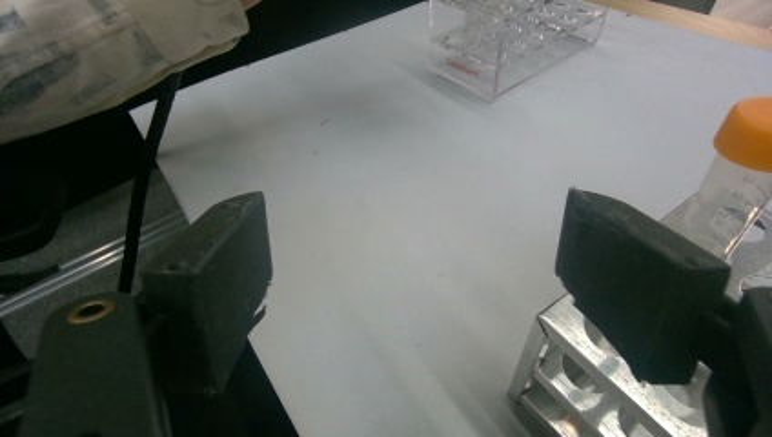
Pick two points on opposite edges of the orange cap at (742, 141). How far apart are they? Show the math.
True size ≈ 1.8 cm
Endpoints: (742, 101), (742, 166)
Size in the image = 166 - 101 = 65 px
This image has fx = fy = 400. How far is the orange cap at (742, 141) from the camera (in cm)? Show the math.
Distance from the camera = focal length * true size / size in the image = 400 * 1.8 / 65 = 11.1 cm
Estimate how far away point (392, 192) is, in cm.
27.7
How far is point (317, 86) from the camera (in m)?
0.383
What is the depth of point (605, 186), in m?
0.263
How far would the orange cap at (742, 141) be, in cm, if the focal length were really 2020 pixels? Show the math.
Distance from the camera = focal length * true size / size in the image = 2020 * 1.8 / 65 = 55.9 cm
